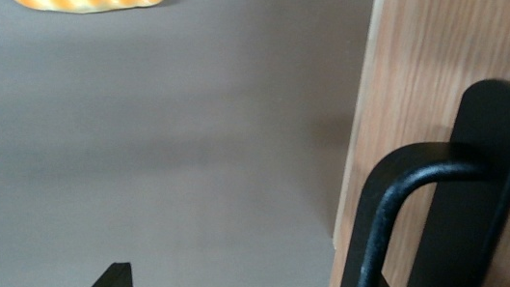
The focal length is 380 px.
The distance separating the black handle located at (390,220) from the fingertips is 7.0 cm.
